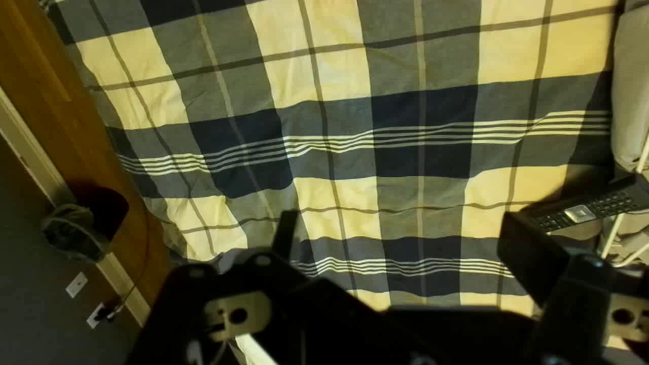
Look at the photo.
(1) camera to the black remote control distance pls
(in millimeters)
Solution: The camera is separated from the black remote control by 521mm.
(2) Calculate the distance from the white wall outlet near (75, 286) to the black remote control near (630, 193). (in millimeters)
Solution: Between the white wall outlet near (75, 286) and the black remote control near (630, 193), the distance is 2035mm.
